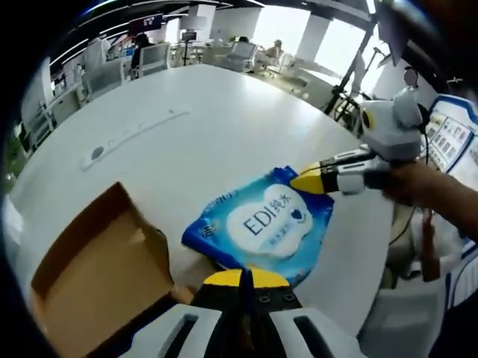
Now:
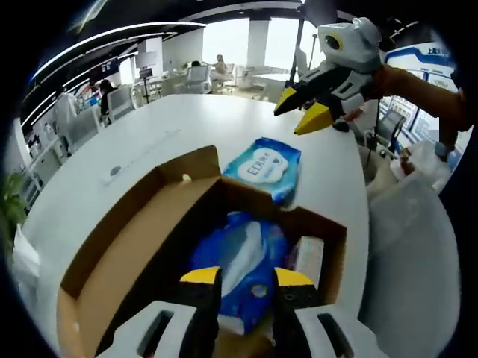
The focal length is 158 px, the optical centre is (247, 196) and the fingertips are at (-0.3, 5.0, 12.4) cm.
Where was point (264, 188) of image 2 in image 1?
[262, 267]
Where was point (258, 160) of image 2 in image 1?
[268, 206]
